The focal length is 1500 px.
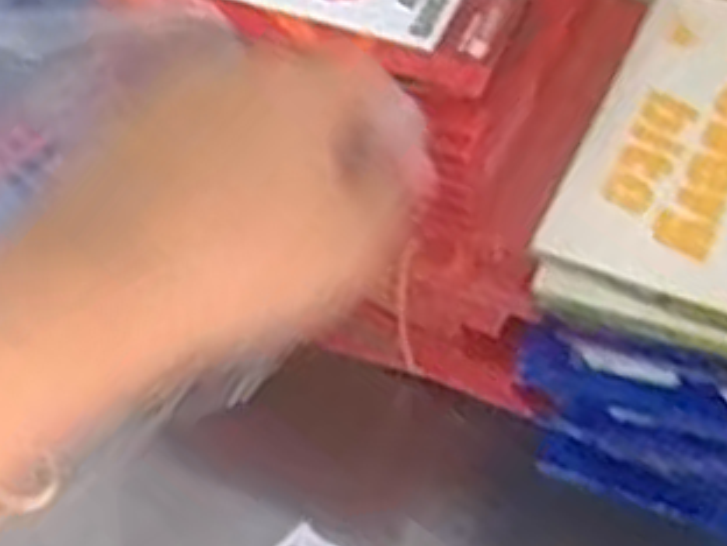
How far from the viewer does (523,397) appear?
0.635 meters

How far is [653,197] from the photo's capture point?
22.71 inches

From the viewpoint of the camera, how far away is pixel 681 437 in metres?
0.605

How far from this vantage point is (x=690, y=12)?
25.43 inches

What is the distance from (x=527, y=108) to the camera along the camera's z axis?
2.095 feet

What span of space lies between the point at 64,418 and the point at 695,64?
1.253ft

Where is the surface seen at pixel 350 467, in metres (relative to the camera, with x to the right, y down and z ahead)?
(-0.006, 0.089, 0.691)

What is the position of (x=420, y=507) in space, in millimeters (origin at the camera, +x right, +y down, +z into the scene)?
(25, 105, 684)

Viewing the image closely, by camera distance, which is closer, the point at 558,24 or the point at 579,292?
the point at 579,292

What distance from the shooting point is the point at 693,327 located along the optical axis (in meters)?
0.555

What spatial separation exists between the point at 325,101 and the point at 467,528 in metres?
0.347

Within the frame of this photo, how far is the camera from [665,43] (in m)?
0.636

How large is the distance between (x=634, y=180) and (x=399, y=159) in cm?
20.9

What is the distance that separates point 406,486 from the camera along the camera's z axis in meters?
0.686

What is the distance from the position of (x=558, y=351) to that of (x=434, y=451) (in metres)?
0.105

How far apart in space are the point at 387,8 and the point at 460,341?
5.73 inches

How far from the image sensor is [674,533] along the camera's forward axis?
631 millimetres

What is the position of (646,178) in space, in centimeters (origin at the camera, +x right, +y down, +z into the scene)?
(10.8, -3.7, 58.5)

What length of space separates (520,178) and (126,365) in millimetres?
321

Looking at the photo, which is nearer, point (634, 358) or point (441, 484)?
point (634, 358)
